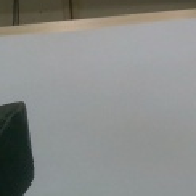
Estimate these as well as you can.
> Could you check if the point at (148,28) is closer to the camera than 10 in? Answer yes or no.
no
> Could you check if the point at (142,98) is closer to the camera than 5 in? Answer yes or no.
no
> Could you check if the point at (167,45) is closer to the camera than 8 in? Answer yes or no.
no
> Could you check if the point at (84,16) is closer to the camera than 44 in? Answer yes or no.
no
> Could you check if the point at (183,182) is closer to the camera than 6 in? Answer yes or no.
no
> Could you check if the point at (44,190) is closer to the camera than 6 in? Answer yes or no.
no
